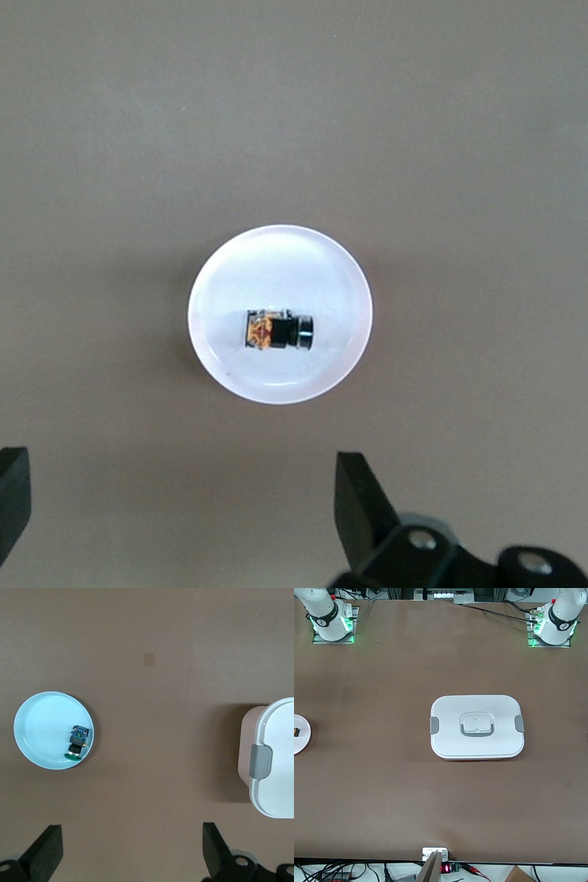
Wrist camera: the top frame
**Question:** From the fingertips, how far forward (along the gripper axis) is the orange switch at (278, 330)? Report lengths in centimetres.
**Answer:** 34.8 centimetres from the fingertips.

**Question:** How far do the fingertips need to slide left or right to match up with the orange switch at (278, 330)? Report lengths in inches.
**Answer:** For the orange switch at (278, 330): 2.7 inches right.

